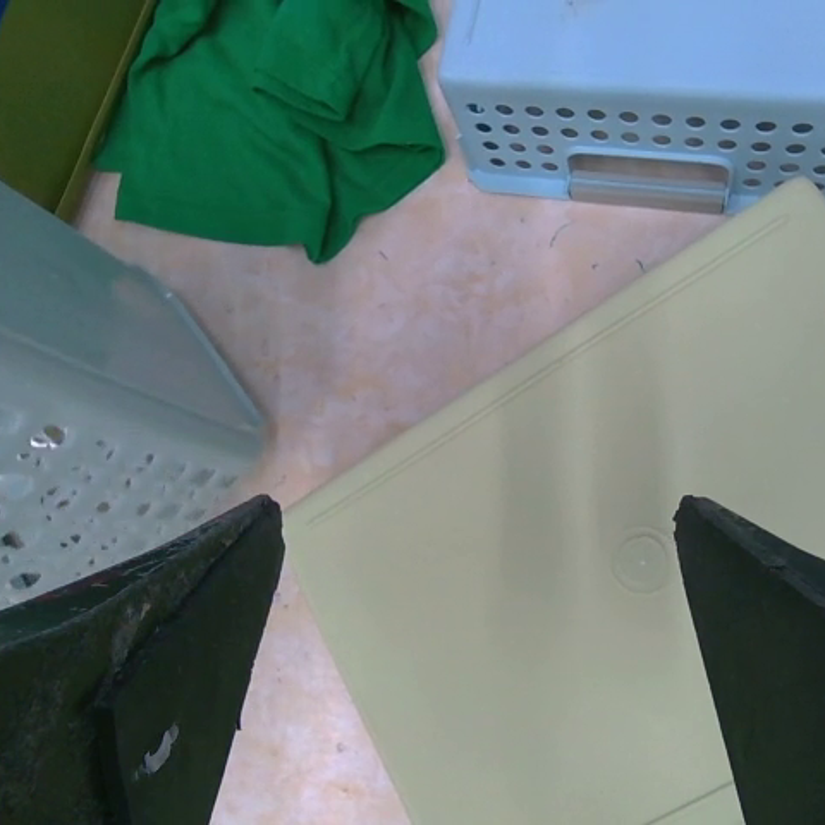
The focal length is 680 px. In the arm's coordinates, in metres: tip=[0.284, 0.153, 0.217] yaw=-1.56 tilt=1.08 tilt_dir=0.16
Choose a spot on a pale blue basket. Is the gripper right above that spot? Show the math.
Pale blue basket: pixel (750, 93)
Going straight down, the gripper lands at: (569, 526)
Error right in the image ≈ 0.078 m
Error up in the image ≈ 0.171 m
Image right, in the arm's axes = (cos(yaw), sin(yaw)) = (cos(-1.56), sin(-1.56)) = (0.011, -1.000)
Image up, in the arm's axes = (-sin(yaw), cos(yaw)) = (1.000, 0.011)
Move = error right * image right + error up * image up = 0.078 * (0.011, -1.000) + 0.171 * (1.000, 0.011) = (0.172, -0.076) m
New position = tip + move = (0.284, 0.153) + (0.172, -0.076) = (0.456, 0.077) m
Length of the move = sqrt(0.172^2 + (-0.076)^2) = 0.188 m
Lined up (within 0.02 m)? 0.188 >= 0.02, so no
